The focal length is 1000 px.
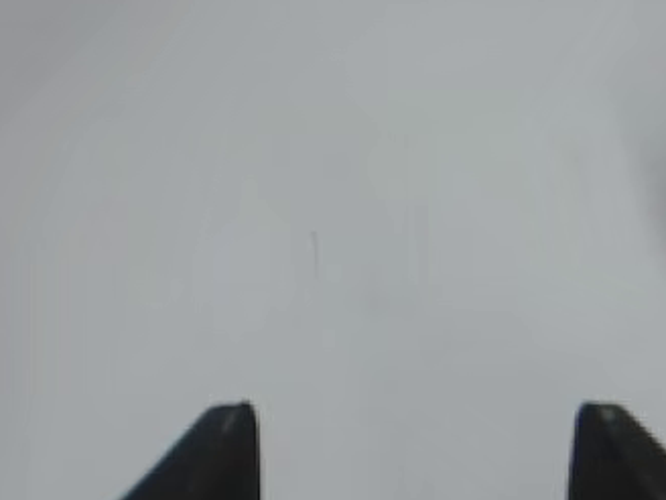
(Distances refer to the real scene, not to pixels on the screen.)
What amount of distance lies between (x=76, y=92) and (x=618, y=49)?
31.7cm

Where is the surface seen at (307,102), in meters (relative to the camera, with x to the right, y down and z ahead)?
(-0.014, -0.084, 0.564)

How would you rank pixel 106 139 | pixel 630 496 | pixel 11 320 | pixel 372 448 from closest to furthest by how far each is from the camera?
pixel 630 496 < pixel 372 448 < pixel 11 320 < pixel 106 139

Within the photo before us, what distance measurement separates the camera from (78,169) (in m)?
0.540

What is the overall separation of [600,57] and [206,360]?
11.53 inches

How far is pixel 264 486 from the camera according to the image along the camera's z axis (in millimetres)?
404

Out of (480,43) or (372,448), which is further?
(480,43)

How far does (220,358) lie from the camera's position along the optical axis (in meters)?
0.448

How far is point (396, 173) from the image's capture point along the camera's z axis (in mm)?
519

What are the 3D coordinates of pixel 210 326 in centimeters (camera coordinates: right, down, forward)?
(-5.6, 3.4, 46.1)

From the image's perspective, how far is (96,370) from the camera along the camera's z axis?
17.66 inches

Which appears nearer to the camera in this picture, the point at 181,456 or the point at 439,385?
the point at 181,456

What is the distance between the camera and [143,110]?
1.866 feet

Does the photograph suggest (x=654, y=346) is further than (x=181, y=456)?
Yes

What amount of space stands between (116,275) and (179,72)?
0.158 m

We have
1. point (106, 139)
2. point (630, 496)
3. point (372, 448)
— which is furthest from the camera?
point (106, 139)

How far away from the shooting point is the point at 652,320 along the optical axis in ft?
1.455

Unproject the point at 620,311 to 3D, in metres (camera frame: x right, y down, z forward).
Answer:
(0.130, 0.028, 0.448)

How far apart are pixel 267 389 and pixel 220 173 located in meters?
0.141

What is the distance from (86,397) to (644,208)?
278 millimetres

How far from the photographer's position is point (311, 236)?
494 mm

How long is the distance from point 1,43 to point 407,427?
371 millimetres

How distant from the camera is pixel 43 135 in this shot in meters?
0.561
